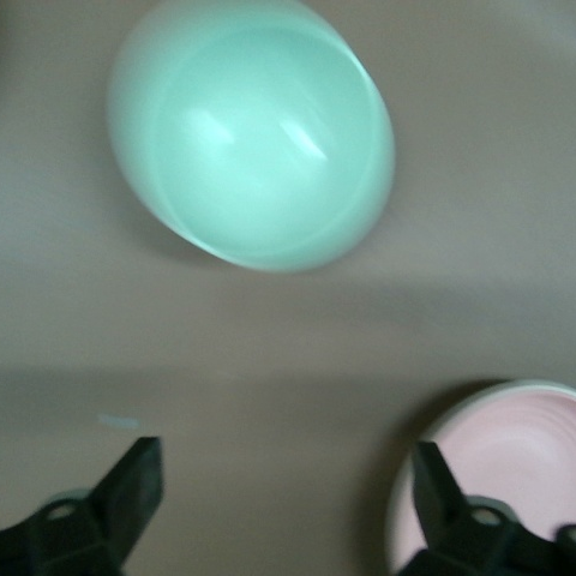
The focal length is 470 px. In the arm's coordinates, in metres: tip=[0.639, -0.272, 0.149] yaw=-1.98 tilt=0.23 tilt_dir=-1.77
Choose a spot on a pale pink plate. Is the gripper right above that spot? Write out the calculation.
Pale pink plate: pixel (531, 444)
Spot straight below the gripper: (252, 380)
Gap right in the image ≈ 0.200 m
Gap up in the image ≈ -0.058 m
Image right, in the arm's axes = (cos(yaw), sin(yaw)) = (cos(-1.98), sin(-1.98)) = (-0.398, -0.917)
Image up, in the arm's axes = (-sin(yaw), cos(yaw)) = (0.917, -0.398)
Move = gap right × image right + gap up × image up = 0.200 × (-0.398, -0.917) + (-0.058) × (0.917, -0.398) = (-0.133, -0.160) m
Target = tip + move = (0.639, -0.272) + (-0.133, -0.160) = (0.506, -0.432) m
Distance to move = √((-0.133)² + (-0.160)²) = 0.208 m
Lined up (within 0.02 m)? 0.208 ≥ 0.02, so no
